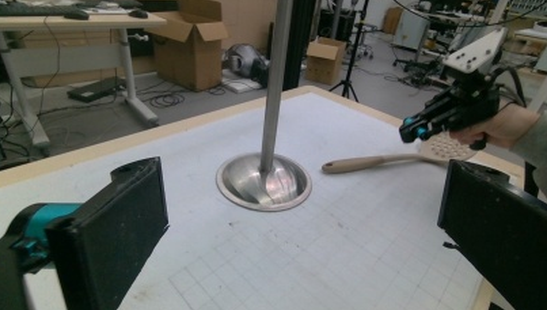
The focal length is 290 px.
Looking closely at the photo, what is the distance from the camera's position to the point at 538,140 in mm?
392

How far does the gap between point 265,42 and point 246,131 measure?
2.971 metres

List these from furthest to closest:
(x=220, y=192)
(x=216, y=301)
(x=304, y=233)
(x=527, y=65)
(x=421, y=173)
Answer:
(x=527, y=65)
(x=421, y=173)
(x=220, y=192)
(x=304, y=233)
(x=216, y=301)

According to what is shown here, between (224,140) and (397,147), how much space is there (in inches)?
14.03

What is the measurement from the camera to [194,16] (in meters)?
2.334

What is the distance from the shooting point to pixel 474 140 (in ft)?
1.436

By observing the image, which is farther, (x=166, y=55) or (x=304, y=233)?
(x=166, y=55)

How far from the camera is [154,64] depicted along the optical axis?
2.529m

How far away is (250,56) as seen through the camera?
8.468 ft

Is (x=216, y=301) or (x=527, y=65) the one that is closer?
(x=216, y=301)

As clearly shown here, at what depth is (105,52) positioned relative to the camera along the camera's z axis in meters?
1.770

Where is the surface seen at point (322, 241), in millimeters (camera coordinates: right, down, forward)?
(61, 108, 368)

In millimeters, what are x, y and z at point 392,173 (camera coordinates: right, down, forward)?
(214, 33, 528)

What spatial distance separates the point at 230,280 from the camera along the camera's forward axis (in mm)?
306

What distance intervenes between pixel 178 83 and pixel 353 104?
6.357 ft

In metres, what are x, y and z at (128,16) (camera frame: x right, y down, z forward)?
(-0.737, -0.699, 1.472)

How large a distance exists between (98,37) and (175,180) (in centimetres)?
207.3

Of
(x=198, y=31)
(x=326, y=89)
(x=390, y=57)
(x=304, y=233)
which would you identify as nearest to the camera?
(x=304, y=233)

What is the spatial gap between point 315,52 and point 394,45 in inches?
104.79

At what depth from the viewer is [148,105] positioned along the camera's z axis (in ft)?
6.665

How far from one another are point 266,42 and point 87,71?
1.854 m

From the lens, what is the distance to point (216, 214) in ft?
1.264

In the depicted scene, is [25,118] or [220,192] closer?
[220,192]
